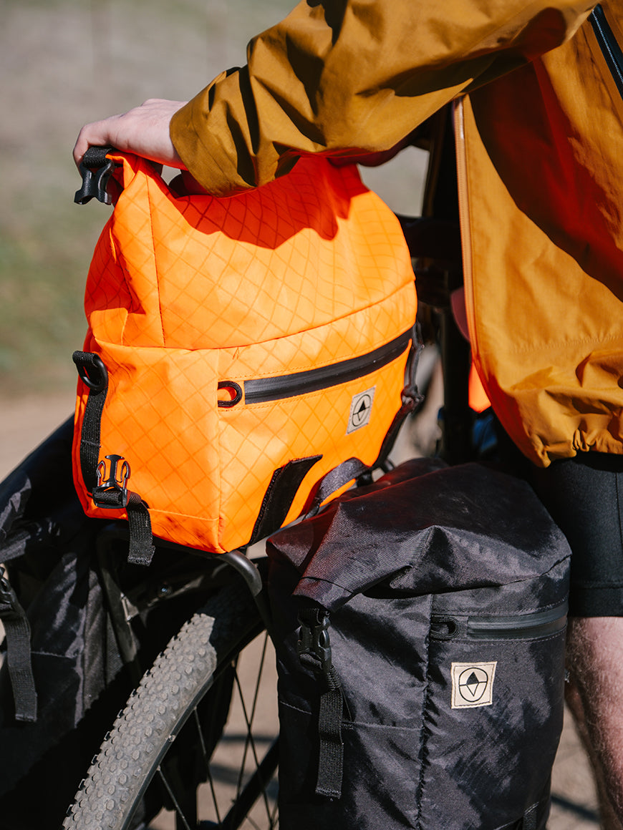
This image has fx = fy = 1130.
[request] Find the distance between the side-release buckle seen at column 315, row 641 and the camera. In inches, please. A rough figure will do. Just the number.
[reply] 39
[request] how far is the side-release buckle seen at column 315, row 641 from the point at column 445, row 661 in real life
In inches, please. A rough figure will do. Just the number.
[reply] 5
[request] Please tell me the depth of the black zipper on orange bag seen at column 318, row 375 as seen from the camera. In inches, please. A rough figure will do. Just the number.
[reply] 42
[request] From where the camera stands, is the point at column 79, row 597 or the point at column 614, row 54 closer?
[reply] point at column 614, row 54
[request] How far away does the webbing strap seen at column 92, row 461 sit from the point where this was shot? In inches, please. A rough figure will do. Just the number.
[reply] 41
